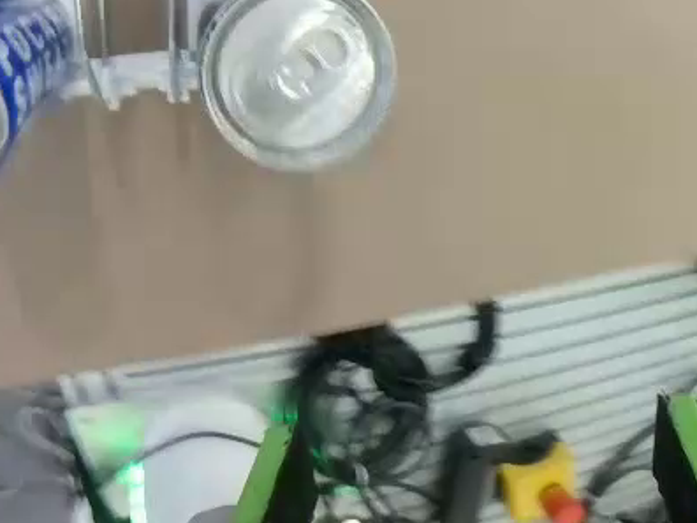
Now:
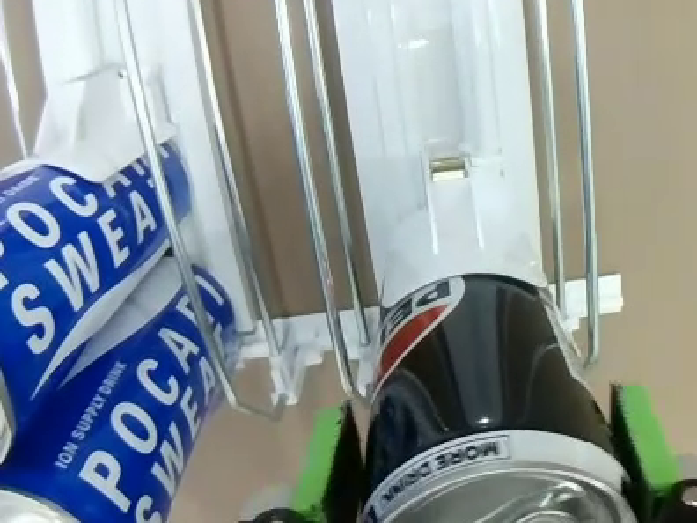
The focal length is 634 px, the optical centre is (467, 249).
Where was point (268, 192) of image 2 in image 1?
out of view
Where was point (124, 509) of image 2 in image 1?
[7, 72]
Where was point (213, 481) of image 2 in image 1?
[30, 230]
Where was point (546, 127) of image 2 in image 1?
out of view
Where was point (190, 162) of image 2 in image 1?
out of view
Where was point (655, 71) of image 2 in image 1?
out of view
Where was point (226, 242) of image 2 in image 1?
out of view
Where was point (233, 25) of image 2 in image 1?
out of view
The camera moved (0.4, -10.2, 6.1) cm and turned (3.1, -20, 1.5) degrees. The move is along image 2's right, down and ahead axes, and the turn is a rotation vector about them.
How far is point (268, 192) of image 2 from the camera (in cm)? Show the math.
Match in image 1: out of view, so can't triangulate
Depth ≈ 23.0 cm
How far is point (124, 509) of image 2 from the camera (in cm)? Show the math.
Match in image 1: (7, 72)
Lens distortion: too large to triangulate
Depth ≈ 12.7 cm
